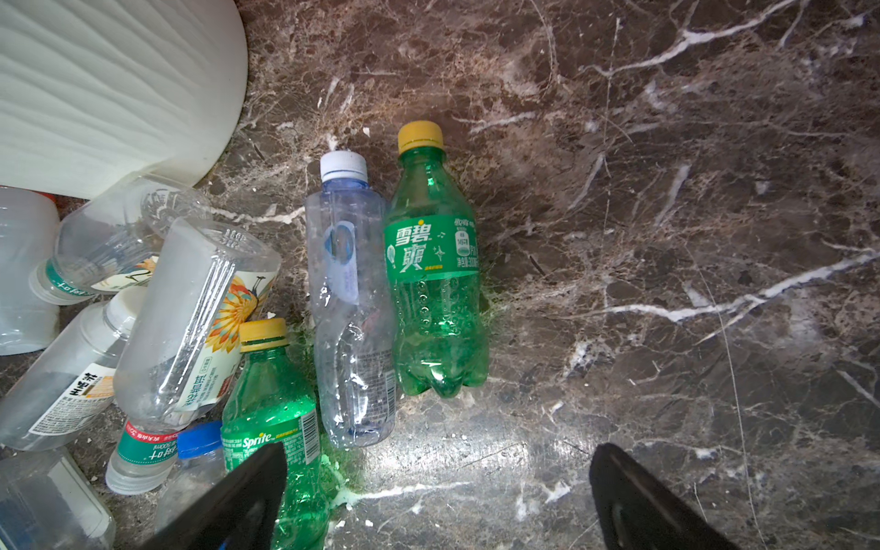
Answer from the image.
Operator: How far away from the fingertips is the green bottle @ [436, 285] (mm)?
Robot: It measures 96 mm.
